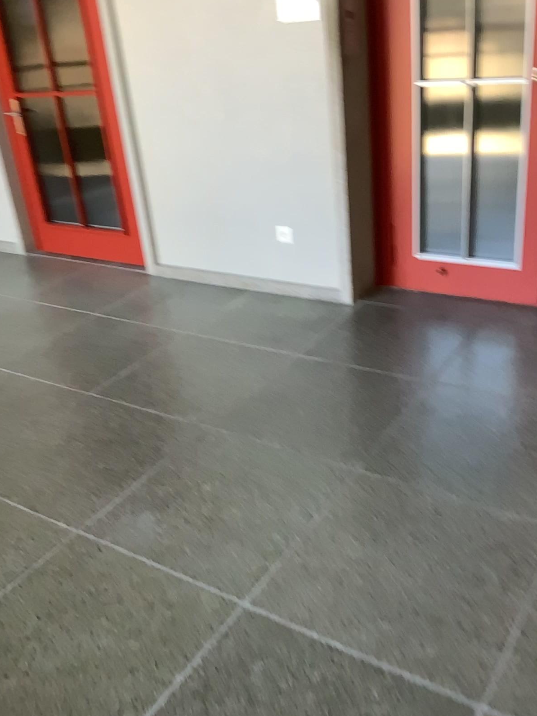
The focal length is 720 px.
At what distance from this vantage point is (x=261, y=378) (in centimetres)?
321

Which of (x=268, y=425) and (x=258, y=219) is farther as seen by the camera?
(x=258, y=219)

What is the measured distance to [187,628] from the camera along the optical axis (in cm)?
197

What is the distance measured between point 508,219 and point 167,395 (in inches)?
72.3

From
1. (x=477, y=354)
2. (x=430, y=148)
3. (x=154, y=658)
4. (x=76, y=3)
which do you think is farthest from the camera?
(x=76, y=3)

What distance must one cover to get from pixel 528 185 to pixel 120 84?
2370 mm

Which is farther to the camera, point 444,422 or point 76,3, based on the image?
point 76,3

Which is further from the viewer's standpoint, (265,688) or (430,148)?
(430,148)

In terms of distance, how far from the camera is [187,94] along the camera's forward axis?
3900 millimetres

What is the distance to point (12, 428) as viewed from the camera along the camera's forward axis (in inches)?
119

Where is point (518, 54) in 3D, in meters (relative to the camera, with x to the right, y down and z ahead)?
(1.10, -1.34, 3.12)

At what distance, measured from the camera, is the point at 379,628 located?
190 centimetres

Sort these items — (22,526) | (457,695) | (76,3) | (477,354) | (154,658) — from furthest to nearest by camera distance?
(76,3), (477,354), (22,526), (154,658), (457,695)

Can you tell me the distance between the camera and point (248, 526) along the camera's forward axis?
2323 mm

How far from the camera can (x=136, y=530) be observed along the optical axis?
2.36 meters

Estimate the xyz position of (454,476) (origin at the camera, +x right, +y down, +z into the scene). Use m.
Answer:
(0.63, 0.40, 2.44)

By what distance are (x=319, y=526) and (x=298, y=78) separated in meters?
2.26

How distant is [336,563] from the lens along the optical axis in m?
2.13

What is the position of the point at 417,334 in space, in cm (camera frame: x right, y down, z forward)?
(72, -11, 345)

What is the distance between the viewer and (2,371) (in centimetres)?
352

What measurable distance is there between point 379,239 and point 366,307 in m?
0.40

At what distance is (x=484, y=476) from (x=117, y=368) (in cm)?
180

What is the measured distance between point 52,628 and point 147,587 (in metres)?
0.27
